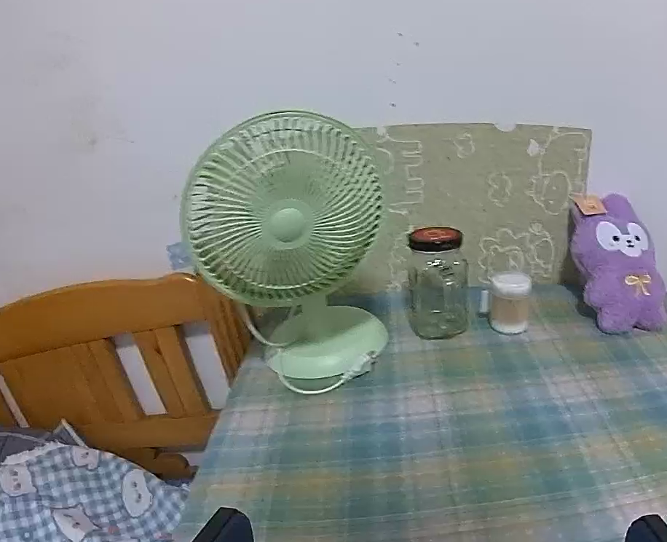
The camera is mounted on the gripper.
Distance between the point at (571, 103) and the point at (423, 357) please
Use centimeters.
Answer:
about 44.7cm
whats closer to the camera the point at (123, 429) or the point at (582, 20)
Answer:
the point at (582, 20)
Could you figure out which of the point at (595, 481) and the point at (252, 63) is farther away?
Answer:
the point at (252, 63)
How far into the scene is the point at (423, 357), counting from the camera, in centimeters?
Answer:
about 55.8cm
